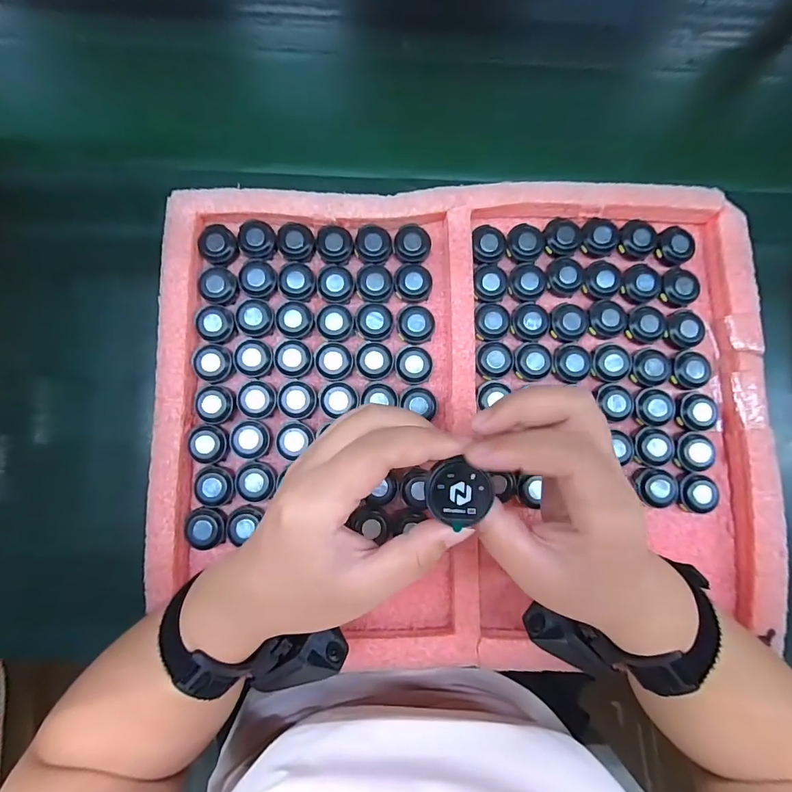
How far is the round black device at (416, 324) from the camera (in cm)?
31.3
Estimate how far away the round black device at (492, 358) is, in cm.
31.2
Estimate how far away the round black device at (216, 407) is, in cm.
30.1
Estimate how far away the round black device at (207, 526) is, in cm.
29.4
